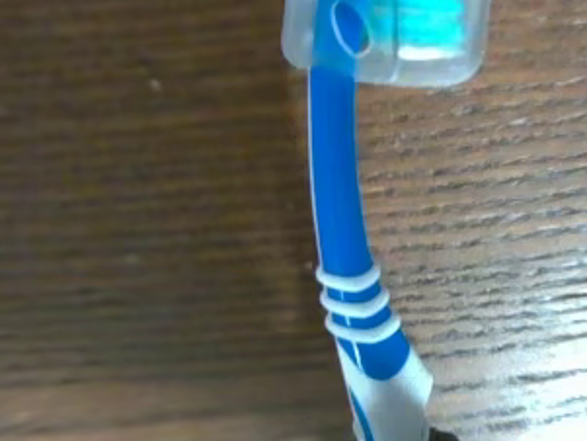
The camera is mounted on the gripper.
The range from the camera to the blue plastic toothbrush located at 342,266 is 8 cm.
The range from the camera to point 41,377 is 10 cm.
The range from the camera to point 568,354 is 10 cm.
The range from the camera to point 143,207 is 9 cm.
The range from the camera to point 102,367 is 10 cm.
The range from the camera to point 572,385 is 10 cm.
